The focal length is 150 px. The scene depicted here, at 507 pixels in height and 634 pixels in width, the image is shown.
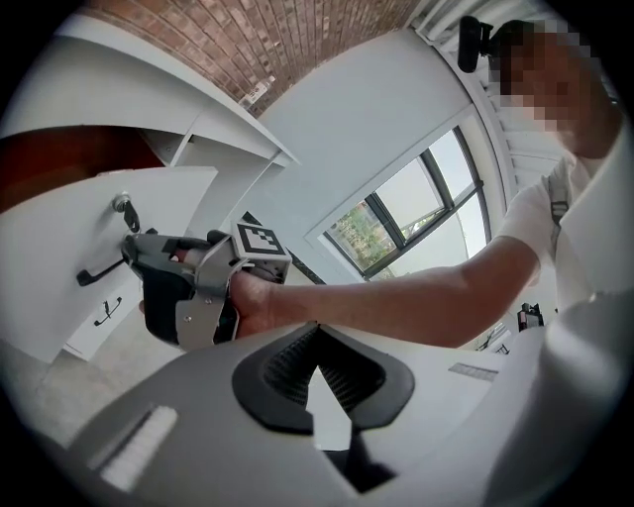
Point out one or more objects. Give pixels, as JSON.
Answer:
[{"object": "round lock", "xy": [123, 205]}, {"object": "handle", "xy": [87, 278]}]

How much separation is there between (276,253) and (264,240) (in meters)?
0.025

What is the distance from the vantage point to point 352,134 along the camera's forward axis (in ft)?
3.440

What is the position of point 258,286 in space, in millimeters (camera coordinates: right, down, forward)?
(-58, 35, 140)

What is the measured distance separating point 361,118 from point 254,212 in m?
1.277

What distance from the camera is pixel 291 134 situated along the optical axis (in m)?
1.052

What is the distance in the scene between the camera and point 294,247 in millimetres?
1509

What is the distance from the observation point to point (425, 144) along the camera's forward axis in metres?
1.040

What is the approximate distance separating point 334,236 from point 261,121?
4.646ft

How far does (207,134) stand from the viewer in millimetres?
209

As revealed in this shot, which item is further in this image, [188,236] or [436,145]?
[436,145]

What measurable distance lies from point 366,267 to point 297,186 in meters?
1.408

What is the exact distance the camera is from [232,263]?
12.3 cm

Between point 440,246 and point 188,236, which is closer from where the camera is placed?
point 188,236

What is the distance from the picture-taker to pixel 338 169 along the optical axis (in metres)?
1.186

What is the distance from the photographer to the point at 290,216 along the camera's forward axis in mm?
1369

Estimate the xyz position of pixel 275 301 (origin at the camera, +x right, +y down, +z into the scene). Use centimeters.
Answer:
(-4.1, 5.0, 14.3)
